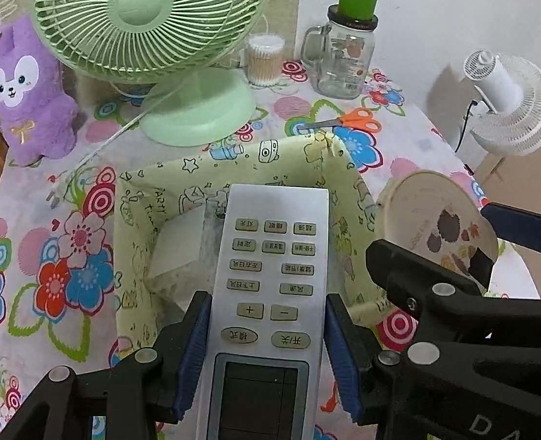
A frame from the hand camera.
What is the depth value of pixel x=187, y=121? Report lengths in mm. Leave out the unit. -> 373
Taking 90 millimetres as the threshold, is pixel x=387, y=224 beyond it from the camera? Return a boolean. -> True
Where along the depth axis is pixel x=174, y=65, counting from the camera? Report lengths in mm. Leave out the unit. -> 245
Estimate the distance that separates pixel x=184, y=161 and pixel x=368, y=193. Report lengths in mm. Leave out the unit. -> 150
Which is farther from the spot the photo was taken from, pixel x=184, y=161 or pixel x=187, y=405? -> pixel x=184, y=161
What's the range from the camera to pixel x=368, y=193? Report lengths in mm. Leave out the unit. -> 226
